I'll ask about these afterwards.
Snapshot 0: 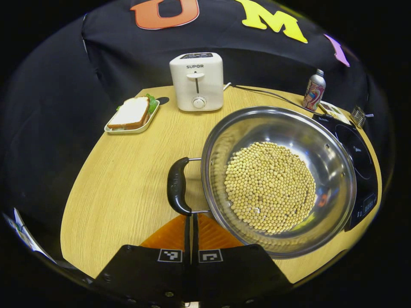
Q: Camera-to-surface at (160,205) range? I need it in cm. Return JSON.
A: {"estimate_cm": 19.0}
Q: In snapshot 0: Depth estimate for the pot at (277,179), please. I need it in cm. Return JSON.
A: {"estimate_cm": 20.9}
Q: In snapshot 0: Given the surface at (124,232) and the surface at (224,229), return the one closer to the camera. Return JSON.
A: {"estimate": "surface at (224,229)"}
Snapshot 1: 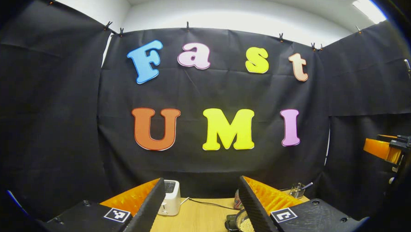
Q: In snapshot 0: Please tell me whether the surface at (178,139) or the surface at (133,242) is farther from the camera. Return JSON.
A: {"estimate": "surface at (178,139)"}
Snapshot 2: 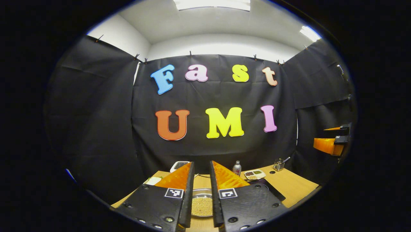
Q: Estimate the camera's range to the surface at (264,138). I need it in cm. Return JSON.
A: {"estimate_cm": 84.3}
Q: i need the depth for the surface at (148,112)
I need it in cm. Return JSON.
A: {"estimate_cm": 84.2}
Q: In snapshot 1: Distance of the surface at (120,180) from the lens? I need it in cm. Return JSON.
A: {"estimate_cm": 81.2}
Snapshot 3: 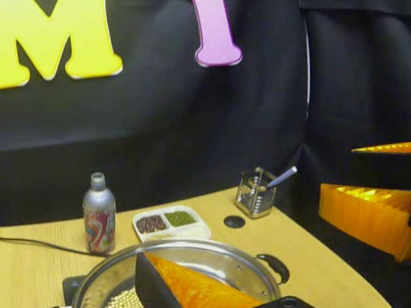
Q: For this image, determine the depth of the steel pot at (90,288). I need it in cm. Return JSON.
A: {"estimate_cm": 35.4}
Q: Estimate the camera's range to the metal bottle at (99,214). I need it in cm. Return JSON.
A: {"estimate_cm": 50.7}
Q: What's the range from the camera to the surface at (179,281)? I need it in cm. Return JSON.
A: {"estimate_cm": 12.3}
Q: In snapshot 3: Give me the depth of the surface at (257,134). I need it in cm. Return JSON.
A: {"estimate_cm": 107.5}
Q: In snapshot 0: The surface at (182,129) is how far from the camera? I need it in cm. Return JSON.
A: {"estimate_cm": 30.4}
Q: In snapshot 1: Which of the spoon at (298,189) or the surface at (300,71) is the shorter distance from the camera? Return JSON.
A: {"estimate": "spoon at (298,189)"}
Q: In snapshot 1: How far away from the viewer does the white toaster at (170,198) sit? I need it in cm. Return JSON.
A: {"estimate_cm": 58.4}
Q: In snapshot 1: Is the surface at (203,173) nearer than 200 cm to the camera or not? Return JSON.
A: {"estimate": true}
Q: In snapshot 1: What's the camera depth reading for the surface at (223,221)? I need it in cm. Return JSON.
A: {"estimate_cm": 54.3}
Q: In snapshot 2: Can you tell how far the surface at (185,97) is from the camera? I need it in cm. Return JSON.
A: {"estimate_cm": 88.3}
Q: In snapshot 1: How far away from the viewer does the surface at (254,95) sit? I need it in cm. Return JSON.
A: {"estimate_cm": 98.1}
